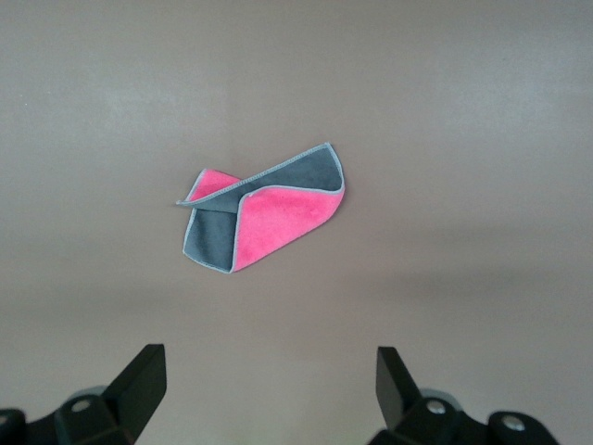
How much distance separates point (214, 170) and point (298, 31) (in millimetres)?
227

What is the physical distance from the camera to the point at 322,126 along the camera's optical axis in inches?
20.30

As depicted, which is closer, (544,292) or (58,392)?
(544,292)

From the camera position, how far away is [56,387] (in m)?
0.603

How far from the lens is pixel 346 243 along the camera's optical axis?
547mm

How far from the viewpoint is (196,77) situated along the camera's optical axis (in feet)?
1.659

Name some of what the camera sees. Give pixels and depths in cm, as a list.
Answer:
- towel [285, 216]: 52.7 cm

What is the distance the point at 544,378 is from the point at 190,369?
582 millimetres

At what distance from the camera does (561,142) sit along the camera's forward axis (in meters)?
0.512

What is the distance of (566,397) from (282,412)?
1.543ft

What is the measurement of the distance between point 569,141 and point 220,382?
65.3 cm

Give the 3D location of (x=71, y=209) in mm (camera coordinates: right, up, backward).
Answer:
(-347, 21, -544)

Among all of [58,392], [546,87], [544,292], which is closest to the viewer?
[546,87]

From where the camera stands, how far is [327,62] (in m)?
0.499

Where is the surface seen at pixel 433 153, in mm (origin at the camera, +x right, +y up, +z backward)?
(195, 102, -519)

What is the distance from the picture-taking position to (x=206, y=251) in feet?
1.810

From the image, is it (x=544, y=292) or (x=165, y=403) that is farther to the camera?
(x=165, y=403)

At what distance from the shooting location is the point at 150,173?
533 millimetres
